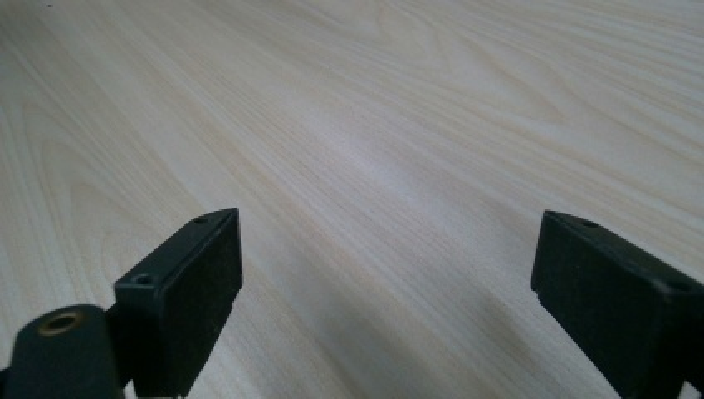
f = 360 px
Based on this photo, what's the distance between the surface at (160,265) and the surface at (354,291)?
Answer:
7.4cm
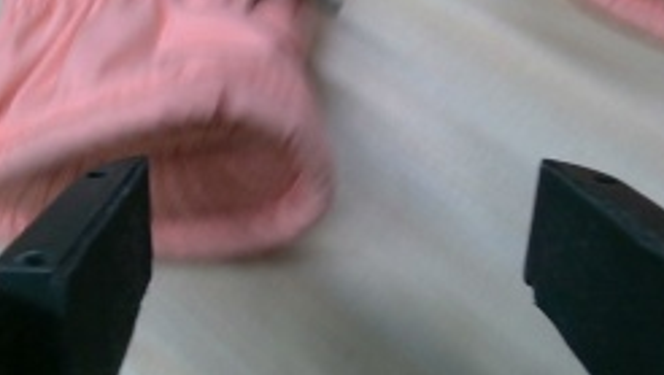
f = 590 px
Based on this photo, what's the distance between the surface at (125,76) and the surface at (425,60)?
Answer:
8.2cm
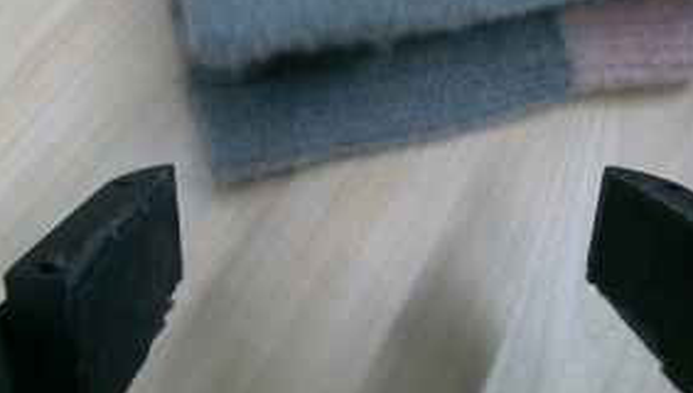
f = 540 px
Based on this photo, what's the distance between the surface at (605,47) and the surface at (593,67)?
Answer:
0.7cm
